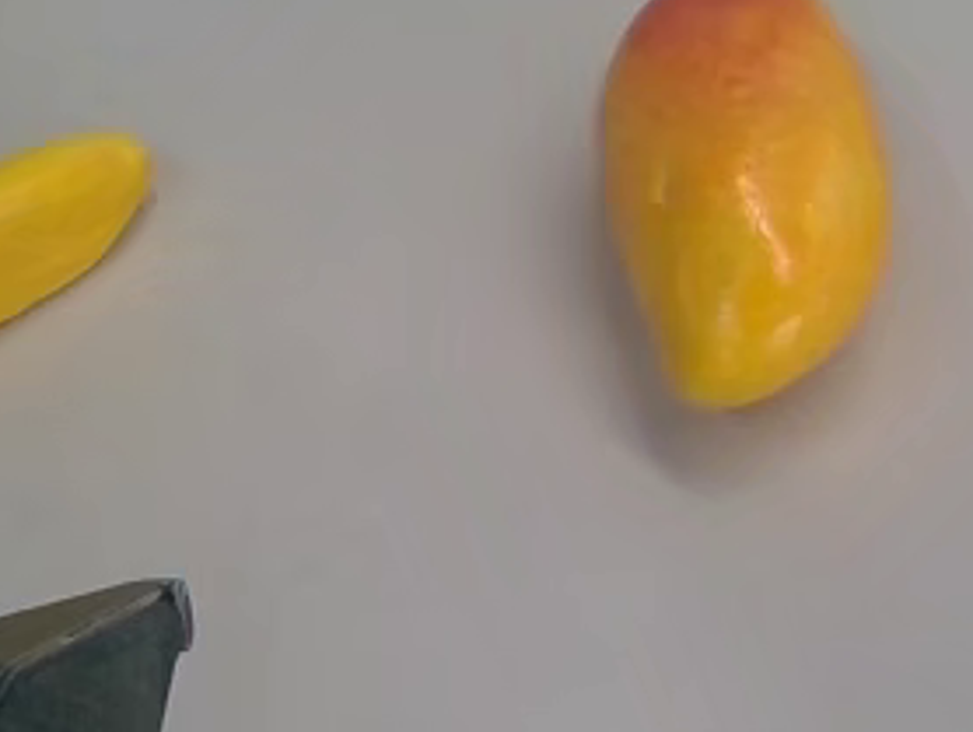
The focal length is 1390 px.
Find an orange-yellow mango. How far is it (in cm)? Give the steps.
Pixel: (750, 197)
Opposite edges: (614, 216), (881, 145)
Size in pixels = sqrt((881 - 614)^2 + (216 - 145)^2) = 276 px
Physical size: about 5.4 cm
Depth = focal length * physical size / size in pixels = 1390 * 5.4 / 276 = 27.2 cm
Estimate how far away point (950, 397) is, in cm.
27.6
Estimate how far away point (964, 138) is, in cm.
31.2
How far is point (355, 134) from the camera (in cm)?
33.1
